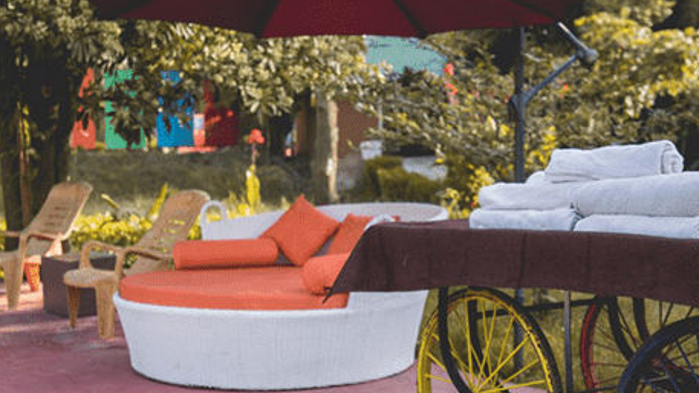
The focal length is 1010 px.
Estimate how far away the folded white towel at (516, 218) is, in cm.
347.1
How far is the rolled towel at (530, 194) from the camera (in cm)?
364.3
